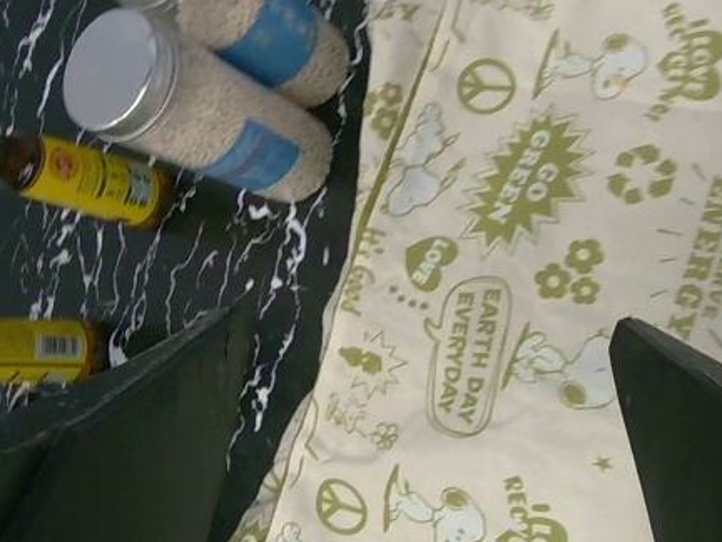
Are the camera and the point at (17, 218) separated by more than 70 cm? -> No.
